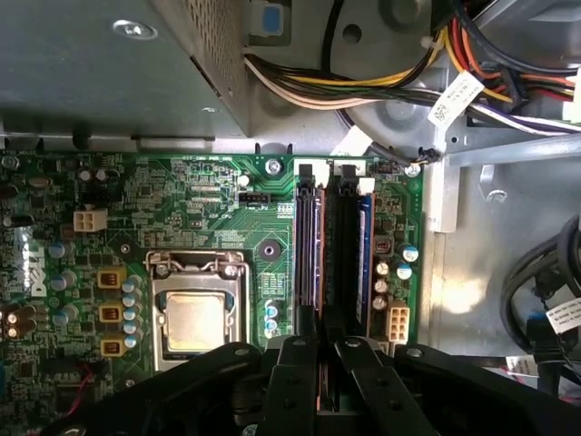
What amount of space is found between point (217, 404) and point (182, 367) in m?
0.014

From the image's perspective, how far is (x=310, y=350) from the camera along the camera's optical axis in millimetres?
114

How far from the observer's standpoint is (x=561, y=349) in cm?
18.1

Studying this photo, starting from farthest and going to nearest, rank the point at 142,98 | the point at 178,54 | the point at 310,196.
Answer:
the point at 310,196, the point at 142,98, the point at 178,54

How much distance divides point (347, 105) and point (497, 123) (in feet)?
0.241

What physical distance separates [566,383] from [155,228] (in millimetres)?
243

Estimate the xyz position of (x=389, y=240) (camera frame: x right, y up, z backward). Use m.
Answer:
(0.051, -0.009, -0.185)

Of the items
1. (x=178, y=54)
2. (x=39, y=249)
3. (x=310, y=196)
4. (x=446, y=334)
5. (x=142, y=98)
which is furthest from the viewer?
(x=446, y=334)

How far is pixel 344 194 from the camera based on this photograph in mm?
171

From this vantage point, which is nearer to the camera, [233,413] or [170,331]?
[233,413]

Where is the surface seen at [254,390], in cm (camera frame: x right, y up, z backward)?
(-1.1, -5.0, -10.6)

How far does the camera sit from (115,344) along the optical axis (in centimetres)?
18.5

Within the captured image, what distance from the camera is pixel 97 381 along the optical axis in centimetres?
19.3

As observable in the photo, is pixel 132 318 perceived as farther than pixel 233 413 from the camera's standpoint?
Yes

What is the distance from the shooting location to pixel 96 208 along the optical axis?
0.598 ft

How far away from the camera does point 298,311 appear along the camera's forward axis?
157 mm

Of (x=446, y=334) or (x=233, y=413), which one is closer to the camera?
(x=233, y=413)

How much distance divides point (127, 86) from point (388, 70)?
0.144 metres

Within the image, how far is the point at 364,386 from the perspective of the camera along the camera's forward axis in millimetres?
89

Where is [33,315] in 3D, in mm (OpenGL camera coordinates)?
(-137, -50, -189)

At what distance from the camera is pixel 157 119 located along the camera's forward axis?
13.7cm

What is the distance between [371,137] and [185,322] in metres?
0.139

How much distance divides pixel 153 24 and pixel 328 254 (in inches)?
5.30
